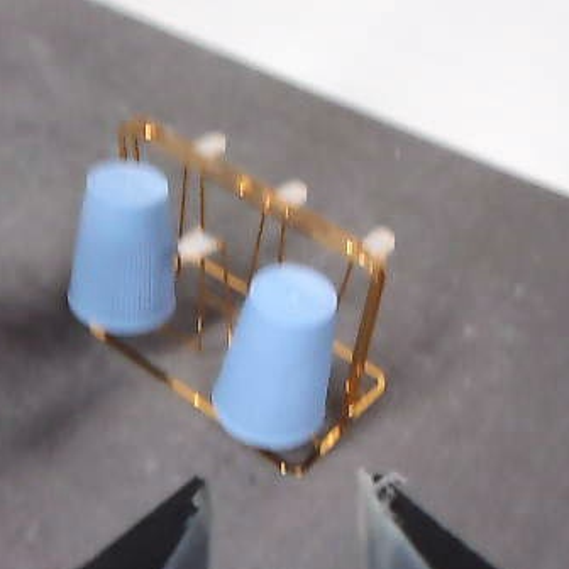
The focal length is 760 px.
how much left or right till im lined up with the blue cup at [122, 295]
Answer in a sentence. The horizontal offset in the image from the tool tip to the blue cup at [122, 295] is 126 millimeters to the left.
If the hand keeps moving straight where it points, how far until the fingertips are level with the blue cup at [122, 295]? Answer in a sentence. The forward offset of the blue cup at [122, 295] from the gripper's fingertips along the gripper's axis is 408 millimeters.
